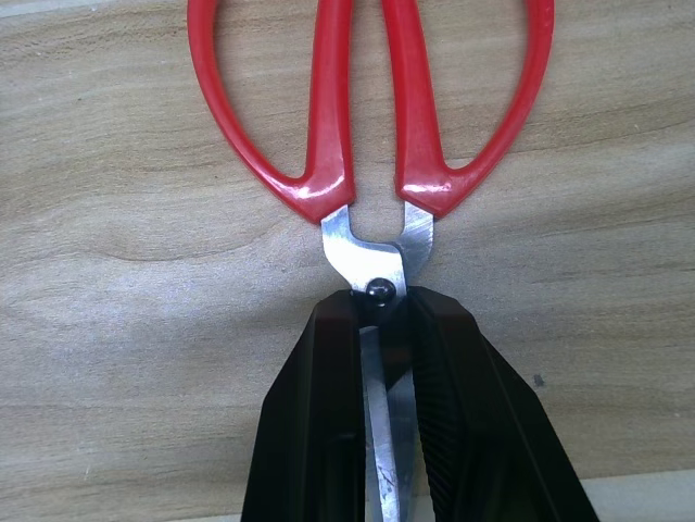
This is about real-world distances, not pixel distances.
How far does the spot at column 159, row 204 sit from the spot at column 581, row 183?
Approximately 0.106 meters
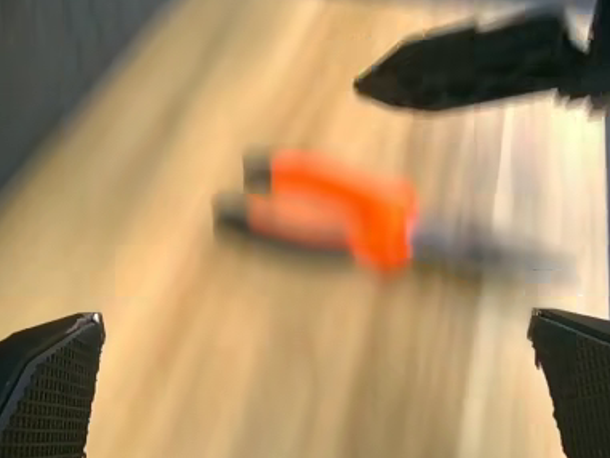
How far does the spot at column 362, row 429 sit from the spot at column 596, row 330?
Approximately 0.161 meters
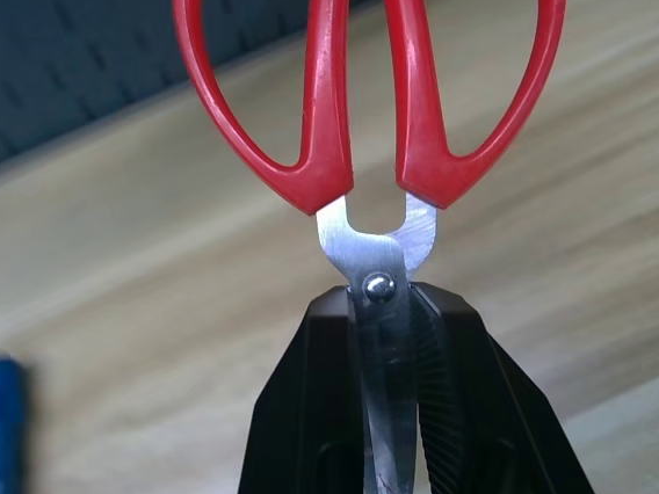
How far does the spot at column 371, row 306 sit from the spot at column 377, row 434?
Approximately 0.026 meters
